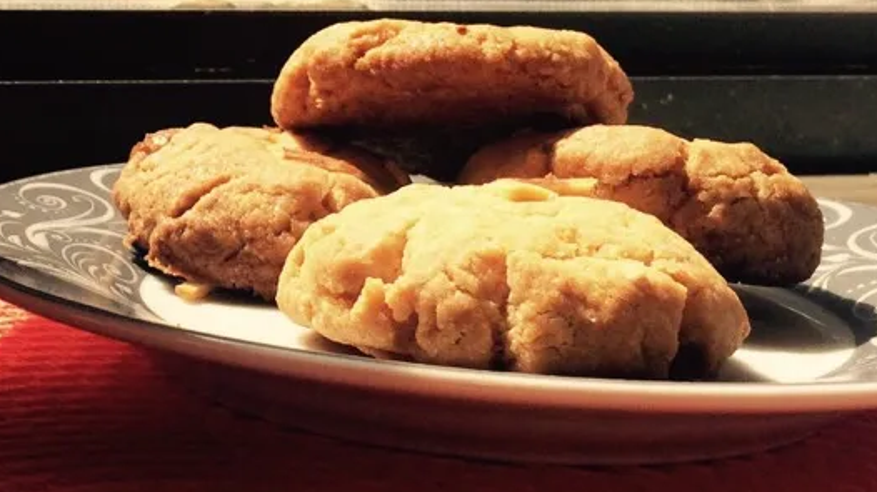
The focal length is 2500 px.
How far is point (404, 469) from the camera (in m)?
0.316
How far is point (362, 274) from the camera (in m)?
0.321
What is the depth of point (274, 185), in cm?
35.8
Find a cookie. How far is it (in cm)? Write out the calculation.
Pixel: (512, 286)
Edge pixels: (285, 266), (742, 306)
Span in pixels = √((742 - 285)² + (306 - 266)²) = 459 px
True span ≈ 5.8 cm
Distance = focal length × true span / span in pixels = 2500 × 5.8 / 459 = 31.6 cm
